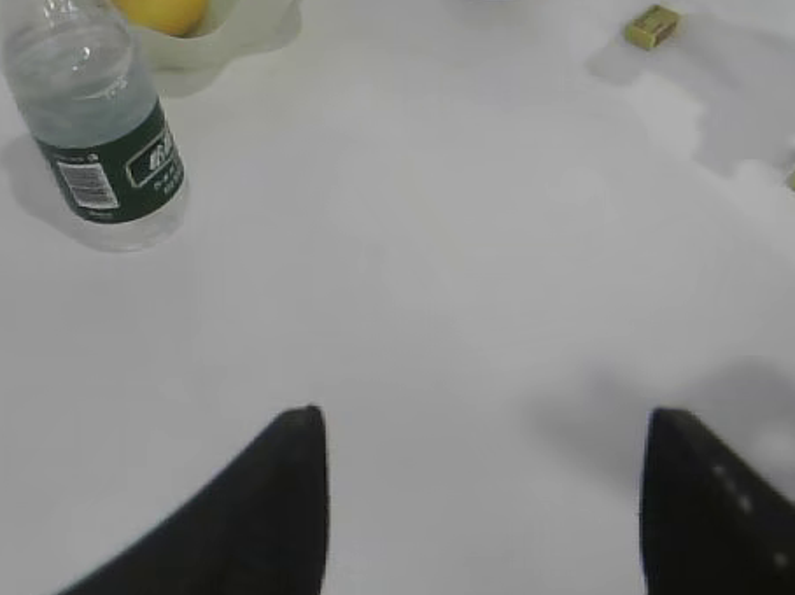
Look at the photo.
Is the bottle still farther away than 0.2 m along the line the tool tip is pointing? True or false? true
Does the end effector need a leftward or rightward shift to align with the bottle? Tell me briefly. Left!
